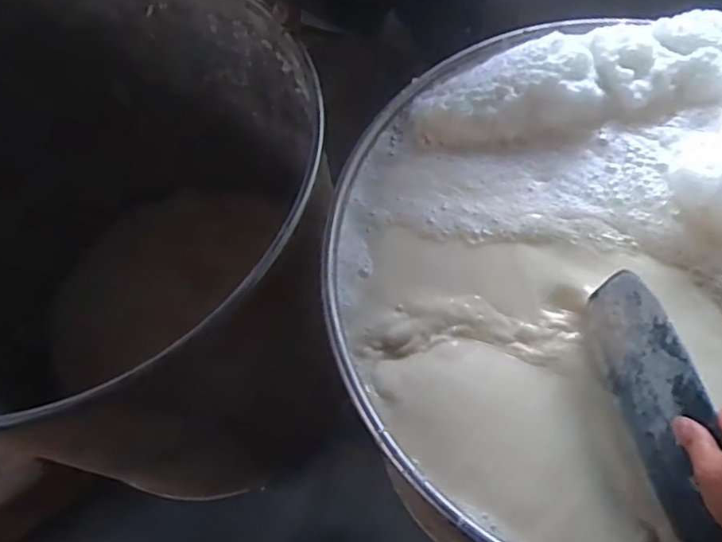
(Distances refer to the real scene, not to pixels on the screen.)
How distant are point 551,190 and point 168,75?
0.981 metres

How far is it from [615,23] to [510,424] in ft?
1.980

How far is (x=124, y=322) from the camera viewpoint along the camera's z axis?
1617 mm

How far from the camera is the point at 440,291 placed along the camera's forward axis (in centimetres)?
77.2

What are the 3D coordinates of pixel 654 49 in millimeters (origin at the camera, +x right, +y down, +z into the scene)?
(419, -315, 837)

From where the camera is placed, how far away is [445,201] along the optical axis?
0.832 m

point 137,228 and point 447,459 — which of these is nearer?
point 447,459

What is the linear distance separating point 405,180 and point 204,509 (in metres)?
0.907

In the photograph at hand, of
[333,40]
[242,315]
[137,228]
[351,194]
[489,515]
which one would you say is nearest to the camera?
[489,515]

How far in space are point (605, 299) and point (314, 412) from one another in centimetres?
80.2

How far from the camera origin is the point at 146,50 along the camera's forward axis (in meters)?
1.330

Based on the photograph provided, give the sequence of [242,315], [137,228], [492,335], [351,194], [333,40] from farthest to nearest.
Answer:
[137,228] → [333,40] → [242,315] → [351,194] → [492,335]

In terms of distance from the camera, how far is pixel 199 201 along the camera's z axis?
1.656 metres

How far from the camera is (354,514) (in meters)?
1.322

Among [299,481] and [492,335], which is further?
[299,481]

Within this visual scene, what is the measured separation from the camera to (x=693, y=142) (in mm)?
790

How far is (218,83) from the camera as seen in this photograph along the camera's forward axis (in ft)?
4.403

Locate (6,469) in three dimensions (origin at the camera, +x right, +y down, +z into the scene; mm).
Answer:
(-666, 377, 1179)

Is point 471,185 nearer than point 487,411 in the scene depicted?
No

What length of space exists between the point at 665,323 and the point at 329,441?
0.896 meters

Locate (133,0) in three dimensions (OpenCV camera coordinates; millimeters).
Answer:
(-417, -500, 1146)

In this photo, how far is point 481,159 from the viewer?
85.3cm

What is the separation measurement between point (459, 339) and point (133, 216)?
107.8 cm
